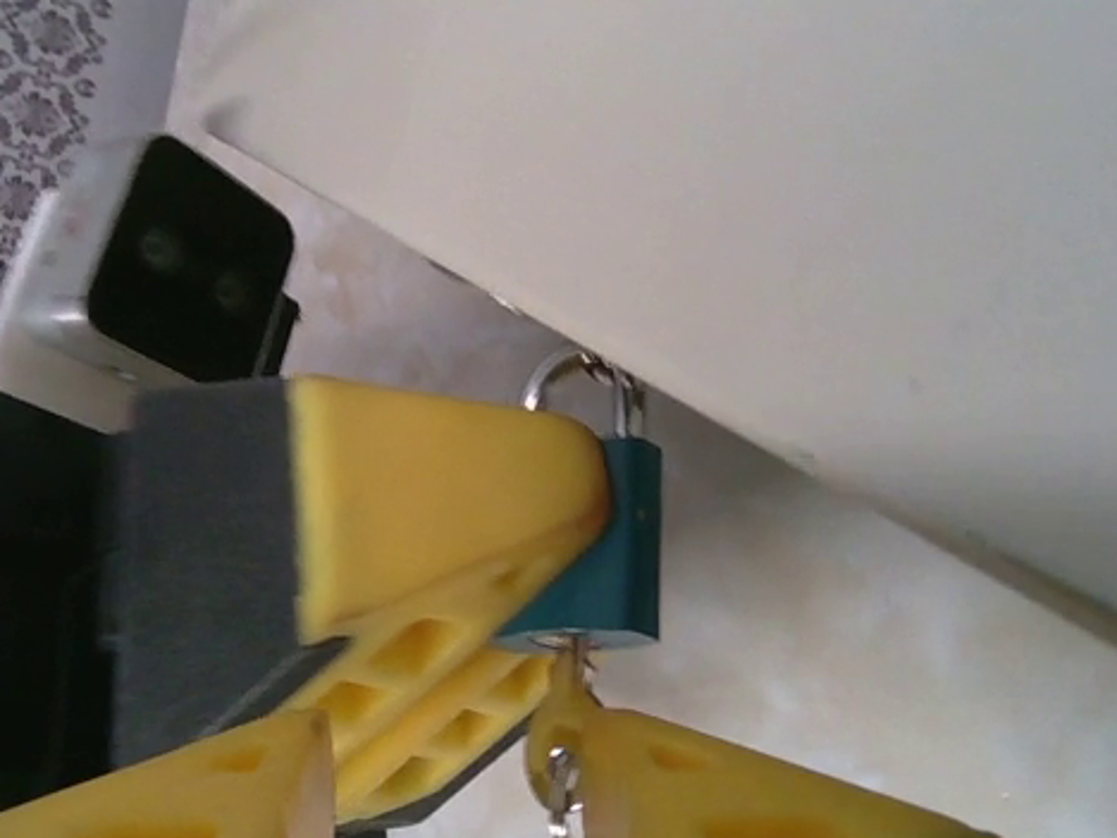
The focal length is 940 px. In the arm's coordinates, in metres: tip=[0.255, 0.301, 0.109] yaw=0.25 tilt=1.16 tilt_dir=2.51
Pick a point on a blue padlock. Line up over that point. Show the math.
Blue padlock: pixel (624, 535)
Spot straight below the gripper: (979, 741)
Error right in the picture ≈ 0.003 m
Error up in the picture ≈ 0.024 m
Picture right, in the arm's axes = (cos(yaw), sin(yaw)) = (cos(0.25), sin(0.25)) = (0.969, 0.247)
Picture up, in the arm's axes = (-sin(yaw), cos(yaw)) = (-0.247, 0.969)
Move = error right × picture right + error up × picture up = 0.003 × (0.969, 0.247) + 0.024 × (-0.247, 0.969) = (-0.003, 0.024) m
New position = tip + move = (0.255, 0.301) + (-0.003, 0.024) = (0.252, 0.325) m
Distance to move = √((-0.003)² + 0.024²) = 0.024 m
Lined up already (within 0.02 m)? 0.024 ≥ 0.02, so no
